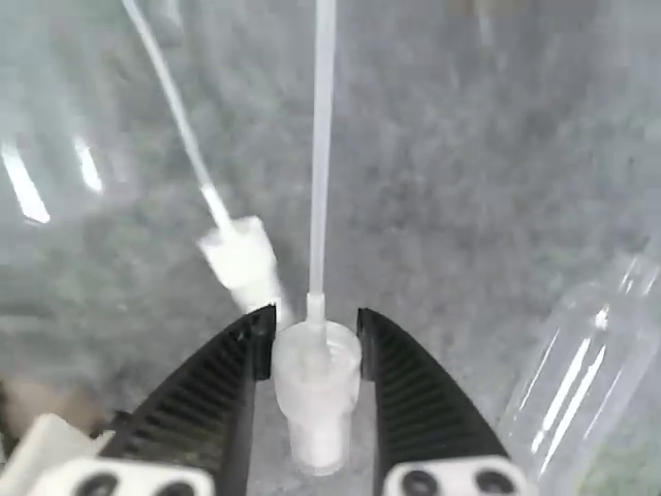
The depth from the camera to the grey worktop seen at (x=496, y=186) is 19 cm.
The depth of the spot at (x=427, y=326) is 21 cm.
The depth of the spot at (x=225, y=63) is 17 cm.
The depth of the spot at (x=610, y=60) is 19 cm.
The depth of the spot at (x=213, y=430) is 9 cm.
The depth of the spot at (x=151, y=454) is 8 cm.
